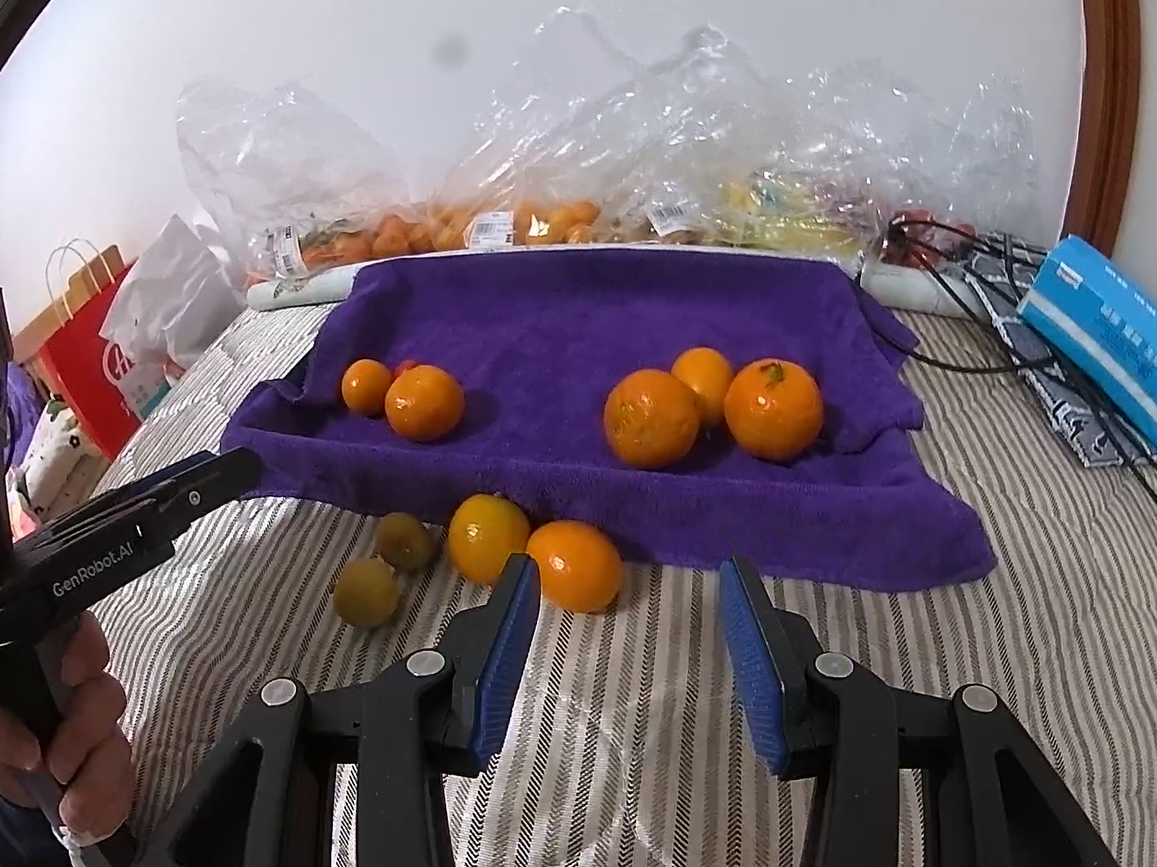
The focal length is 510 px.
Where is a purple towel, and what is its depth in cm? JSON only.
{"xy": [535, 334], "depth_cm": 31.7}
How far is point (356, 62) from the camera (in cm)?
36.9
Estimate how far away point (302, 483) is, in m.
0.221
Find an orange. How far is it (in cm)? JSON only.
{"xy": [772, 401], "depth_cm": 20.0}
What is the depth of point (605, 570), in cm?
17.1
